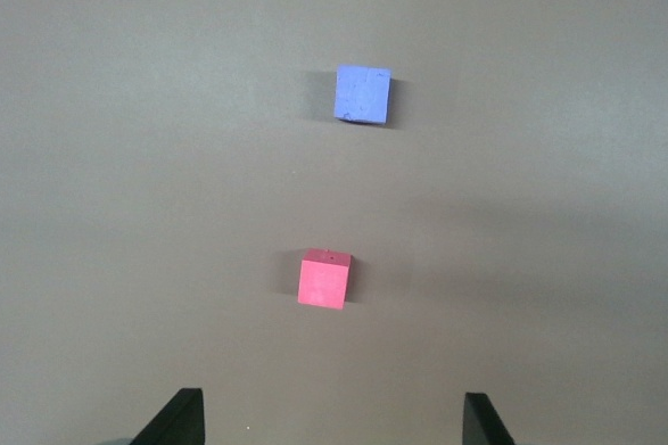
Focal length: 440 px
To aim at the purple-blue cube at (362, 87), must I shift up or down in what my camera sees? Answer in a sentence.

Pointing the TCP at the purple-blue cube at (362, 87) means moving it in the image up.

How far must I push the gripper forward so the fingertips line up with the red-pink cube at (324, 269)? Round it. Answer in a sentence.

The forward offset of the red-pink cube at (324, 269) from the gripper's fingertips along the approach axis is 40 centimetres.

How far does the purple-blue cube at (362, 87) sit to either side of the jaws? Round it. Answer in a sentence.

The lateral move that lines the hand up with the purple-blue cube at (362, 87) is 1 centimetre right.

How much do the fingers need to go left or right to get in line with the red-pink cube at (324, 269)? Round it. Answer in a sentence.

The lateral offset of the red-pink cube at (324, 269) from the gripper fingertips is 4 centimetres left.

